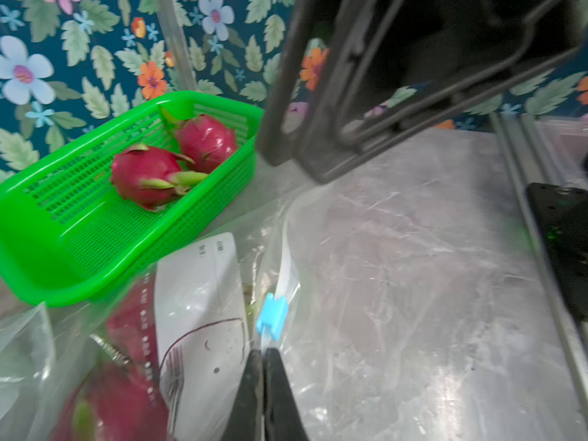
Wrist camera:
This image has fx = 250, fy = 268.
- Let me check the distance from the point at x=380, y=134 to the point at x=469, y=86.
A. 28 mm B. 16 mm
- A.
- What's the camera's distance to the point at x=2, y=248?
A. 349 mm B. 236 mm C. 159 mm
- B.
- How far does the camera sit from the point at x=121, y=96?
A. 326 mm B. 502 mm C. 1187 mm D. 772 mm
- B.
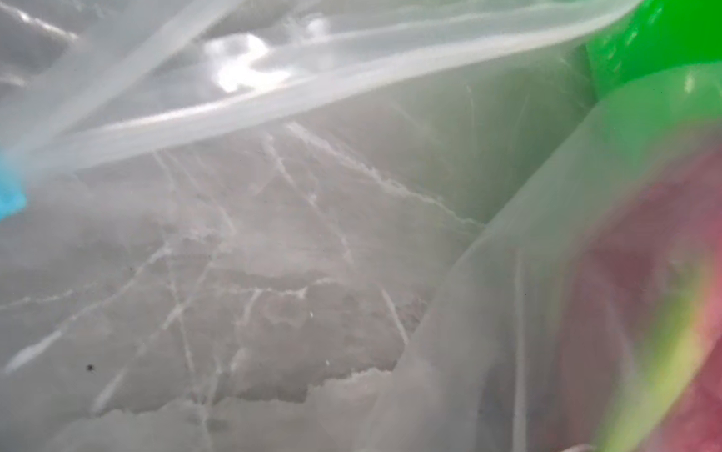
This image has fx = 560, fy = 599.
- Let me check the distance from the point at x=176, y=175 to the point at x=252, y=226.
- 21 mm
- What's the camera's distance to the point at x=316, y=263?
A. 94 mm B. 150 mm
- B.
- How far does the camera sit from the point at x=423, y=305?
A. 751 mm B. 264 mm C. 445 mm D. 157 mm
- D.
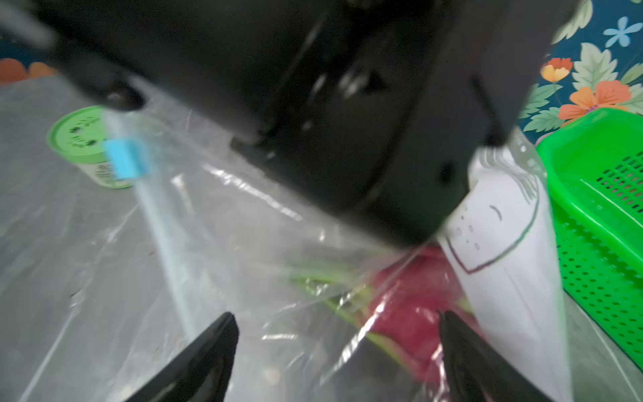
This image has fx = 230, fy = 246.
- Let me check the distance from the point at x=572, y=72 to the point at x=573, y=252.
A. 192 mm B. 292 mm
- B.
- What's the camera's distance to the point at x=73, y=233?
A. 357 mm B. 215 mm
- B.
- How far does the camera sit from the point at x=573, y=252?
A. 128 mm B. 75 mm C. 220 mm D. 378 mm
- C.
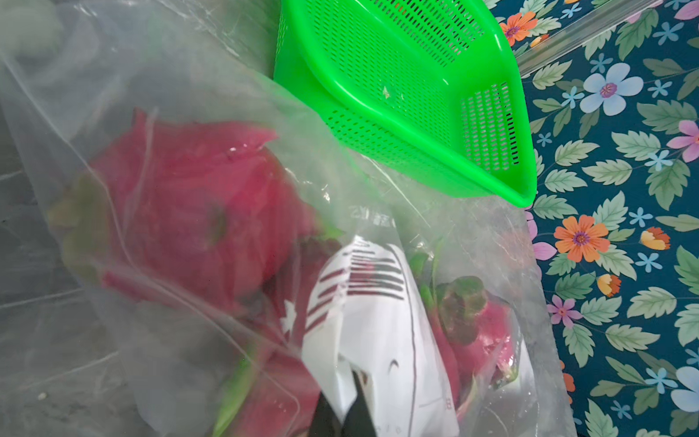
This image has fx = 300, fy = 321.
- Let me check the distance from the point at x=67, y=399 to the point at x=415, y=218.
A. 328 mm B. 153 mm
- A.
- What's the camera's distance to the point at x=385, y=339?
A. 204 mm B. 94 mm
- B.
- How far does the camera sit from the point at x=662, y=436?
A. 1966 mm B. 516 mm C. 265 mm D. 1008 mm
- B.
